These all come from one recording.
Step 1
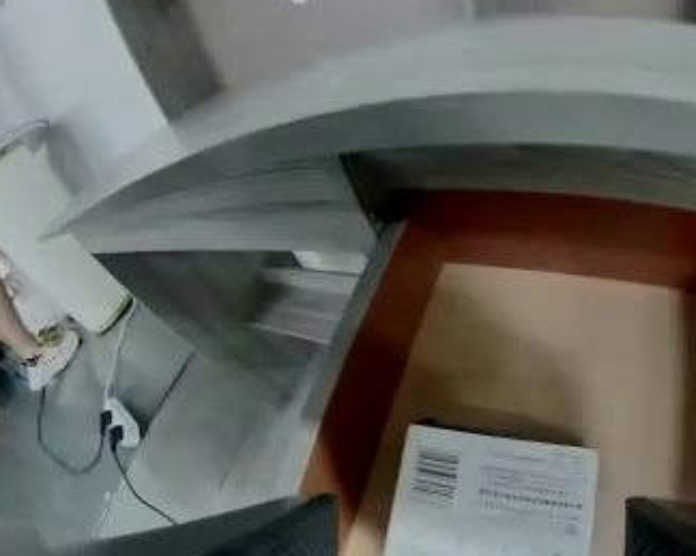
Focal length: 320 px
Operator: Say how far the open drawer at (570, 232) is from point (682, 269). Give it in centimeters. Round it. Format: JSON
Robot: {"value_cm": 7}
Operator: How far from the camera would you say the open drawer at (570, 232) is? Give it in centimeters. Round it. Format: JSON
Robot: {"value_cm": 14}
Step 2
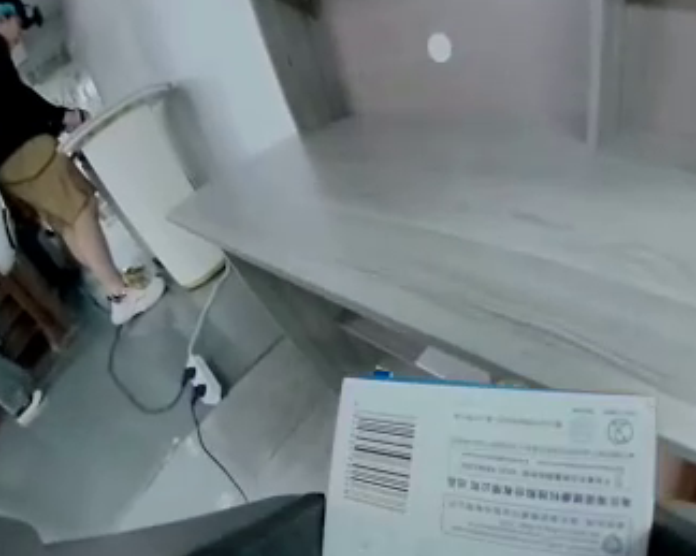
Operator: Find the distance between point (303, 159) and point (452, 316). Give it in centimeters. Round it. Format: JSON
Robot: {"value_cm": 48}
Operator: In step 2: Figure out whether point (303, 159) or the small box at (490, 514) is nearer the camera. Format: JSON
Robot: {"value": "small box at (490, 514)"}
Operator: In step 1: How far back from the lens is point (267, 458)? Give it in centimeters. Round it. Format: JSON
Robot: {"value_cm": 87}
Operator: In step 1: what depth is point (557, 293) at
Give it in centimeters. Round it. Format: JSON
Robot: {"value_cm": 16}
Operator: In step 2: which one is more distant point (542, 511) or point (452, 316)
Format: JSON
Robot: {"value": "point (452, 316)"}
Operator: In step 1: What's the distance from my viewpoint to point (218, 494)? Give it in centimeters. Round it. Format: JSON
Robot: {"value_cm": 80}
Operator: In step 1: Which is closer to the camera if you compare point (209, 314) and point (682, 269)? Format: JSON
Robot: {"value": "point (682, 269)"}
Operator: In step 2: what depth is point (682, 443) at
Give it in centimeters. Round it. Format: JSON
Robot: {"value_cm": 7}
